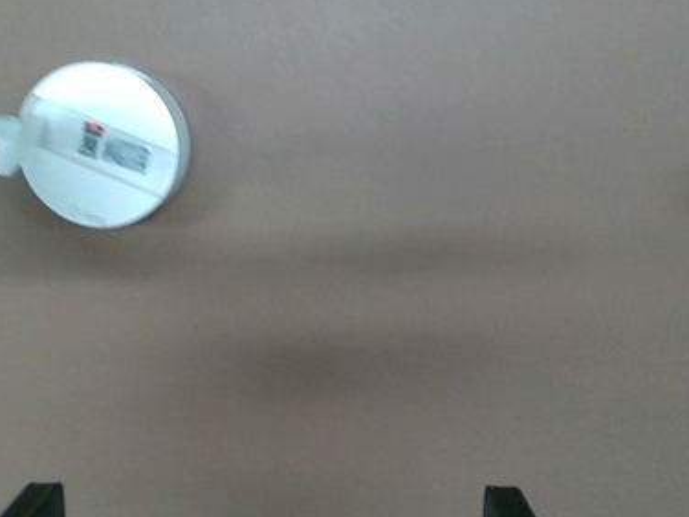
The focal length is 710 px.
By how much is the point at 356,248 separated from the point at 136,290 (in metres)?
0.177

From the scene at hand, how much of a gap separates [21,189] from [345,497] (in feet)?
1.183

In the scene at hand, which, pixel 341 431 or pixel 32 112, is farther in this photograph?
pixel 341 431

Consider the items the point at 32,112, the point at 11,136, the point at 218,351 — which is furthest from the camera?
the point at 218,351

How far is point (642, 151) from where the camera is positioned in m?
0.528

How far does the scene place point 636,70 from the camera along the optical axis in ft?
1.689

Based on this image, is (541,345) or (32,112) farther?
(541,345)

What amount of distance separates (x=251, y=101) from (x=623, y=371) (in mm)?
356

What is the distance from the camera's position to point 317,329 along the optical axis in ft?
1.848

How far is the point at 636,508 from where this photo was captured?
1.947 feet

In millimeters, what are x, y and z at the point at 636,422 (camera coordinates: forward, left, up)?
(577, -233, -130)

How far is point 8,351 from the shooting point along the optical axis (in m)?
0.572

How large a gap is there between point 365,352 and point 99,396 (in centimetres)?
22.1

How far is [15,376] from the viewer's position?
0.577 metres

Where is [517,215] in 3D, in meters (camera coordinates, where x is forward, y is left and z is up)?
(0.540, -0.130, 0.033)

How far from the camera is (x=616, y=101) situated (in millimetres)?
520

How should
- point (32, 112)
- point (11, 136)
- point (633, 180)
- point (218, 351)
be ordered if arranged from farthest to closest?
point (218, 351) → point (633, 180) → point (32, 112) → point (11, 136)

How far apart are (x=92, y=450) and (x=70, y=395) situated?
51 mm

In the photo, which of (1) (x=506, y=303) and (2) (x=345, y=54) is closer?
(2) (x=345, y=54)

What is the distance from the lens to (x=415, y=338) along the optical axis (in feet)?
1.849

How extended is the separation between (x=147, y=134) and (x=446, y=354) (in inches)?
11.13

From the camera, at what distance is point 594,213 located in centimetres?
53.9

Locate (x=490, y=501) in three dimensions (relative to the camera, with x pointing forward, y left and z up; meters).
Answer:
(0.147, -0.029, -0.049)
